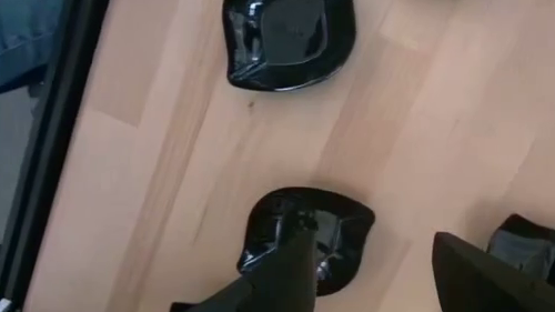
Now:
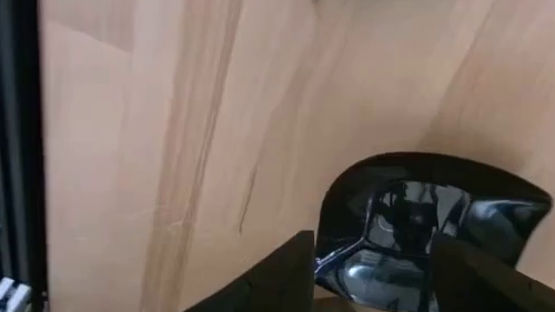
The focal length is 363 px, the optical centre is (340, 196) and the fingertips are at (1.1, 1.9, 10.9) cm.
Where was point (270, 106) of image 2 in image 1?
[219, 164]
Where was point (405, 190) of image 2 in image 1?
[296, 210]
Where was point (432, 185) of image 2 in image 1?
[310, 207]
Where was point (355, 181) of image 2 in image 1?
[267, 205]
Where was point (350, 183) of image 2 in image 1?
[265, 206]
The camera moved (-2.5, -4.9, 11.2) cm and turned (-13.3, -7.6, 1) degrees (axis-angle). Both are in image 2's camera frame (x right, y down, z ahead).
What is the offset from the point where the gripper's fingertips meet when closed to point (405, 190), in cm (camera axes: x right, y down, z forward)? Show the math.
Same point in image 1: (296, 210)
Lens distortion: small
Corrected for the turn = (296, 210) rotated by (13.3, 7.6, -1) degrees = (344, 125)
Parallax in y = 125 - 190 = -65 px
Pixels from centre = 125 - 196 = -71 px
Depth = (focal length * move down - pixels from centre * move ahead) / parallax = (363 * (-4.9) - (-71) * 11.2) / (-65) = (-1778.7 - (-795.2)) / (-65) = -983.5 / (-65) = 15.1 cm
Right of the camera = (x - centre x) * depth / focal length = (405 - 340) * 15.1 / 363 = 2.7 cm
Down from the camera = (y - centre y) * depth / focal length = (190 - 196) * 15.1 / 363 = -0.2 cm
Offset = (right, down, depth) - fingertips = (2.7, -0.2, 15.1) - (1.1, 1.9, 10.9) = (1.6, -2.1, 4.2) cm
Between the fingers? no
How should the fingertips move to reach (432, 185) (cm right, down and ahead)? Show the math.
Same point in image 1: (310, 207)
Lens distortion: small
Corrected for the turn = (310, 207) rotated by (13.3, 7.6, -1) degrees = (358, 122)
Parallax in x = 358 - 432 = -74 px
Pixels from centre = 358 - 340 = 18 px
Depth = (focal length * move right - pixels from centre * move ahead) / parallax = (363 * (-2.5) - 18 * 11.2) / (-74) = (-907.5 - 201.6) / (-74) = -1109.1 / (-74) = 15.0 cm
Right of the camera = (x - centre x) * depth / focal length = (432 - 340) * 15.0 / 363 = 3.8 cm
Down from the camera = (y - centre y) * depth / focal length = (185 - 196) * 15.0 / 363 = -0.5 cm
Offset = (right, down, depth) - fingertips = (3.8, -0.5, 15.0) - (1.1, 1.9, 10.9) = (2.7, -2.4, 4.1) cm
Between the fingers? no
